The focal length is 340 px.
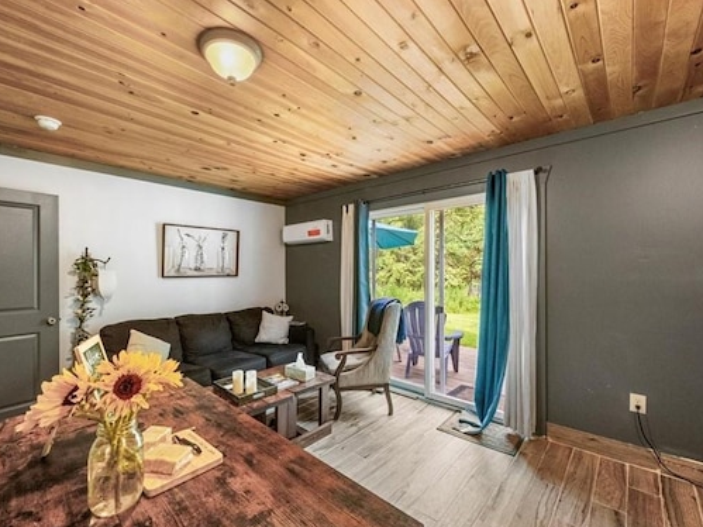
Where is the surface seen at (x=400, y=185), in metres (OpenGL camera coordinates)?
(0.50, 0.82, -3.65)

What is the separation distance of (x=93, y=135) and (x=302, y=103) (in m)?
1.66

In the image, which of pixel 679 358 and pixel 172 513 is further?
pixel 679 358

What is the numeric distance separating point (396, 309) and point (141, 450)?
2507mm

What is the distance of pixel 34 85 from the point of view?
1.75m

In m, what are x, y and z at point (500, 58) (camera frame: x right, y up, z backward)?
(0.71, 0.99, -1.72)

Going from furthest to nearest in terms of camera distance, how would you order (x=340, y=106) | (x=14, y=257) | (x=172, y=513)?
(x=14, y=257) > (x=340, y=106) > (x=172, y=513)

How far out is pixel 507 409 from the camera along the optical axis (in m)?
2.79

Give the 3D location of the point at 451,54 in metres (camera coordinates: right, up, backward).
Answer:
(0.46, 0.99, -1.66)

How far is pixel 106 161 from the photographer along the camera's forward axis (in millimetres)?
3054

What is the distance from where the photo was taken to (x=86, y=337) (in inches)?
116

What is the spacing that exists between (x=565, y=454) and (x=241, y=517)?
256 centimetres

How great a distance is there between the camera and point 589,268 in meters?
2.57

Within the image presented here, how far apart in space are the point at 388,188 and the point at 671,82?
2.22m

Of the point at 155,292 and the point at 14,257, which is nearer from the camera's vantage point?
the point at 14,257

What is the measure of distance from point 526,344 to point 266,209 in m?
3.46

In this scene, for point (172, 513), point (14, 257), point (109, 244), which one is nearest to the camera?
point (172, 513)

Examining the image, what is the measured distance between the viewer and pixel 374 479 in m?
2.12

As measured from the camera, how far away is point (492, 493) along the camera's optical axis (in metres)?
2.04

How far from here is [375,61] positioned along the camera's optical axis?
1678 mm

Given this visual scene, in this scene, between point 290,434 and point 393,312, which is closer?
point 290,434

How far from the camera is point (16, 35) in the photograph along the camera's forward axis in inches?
54.7

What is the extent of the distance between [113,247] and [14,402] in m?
1.47
